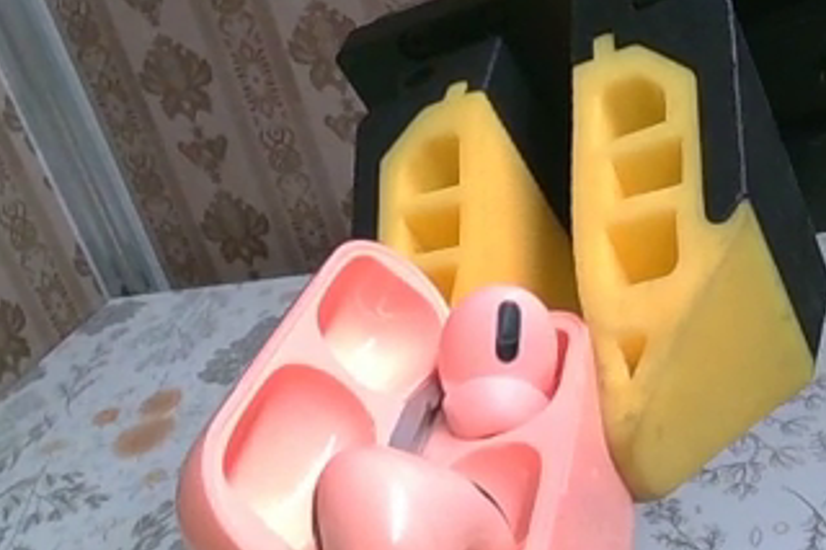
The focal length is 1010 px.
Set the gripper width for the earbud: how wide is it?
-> 0.015 metres
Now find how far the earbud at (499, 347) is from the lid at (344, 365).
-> 0.019 metres
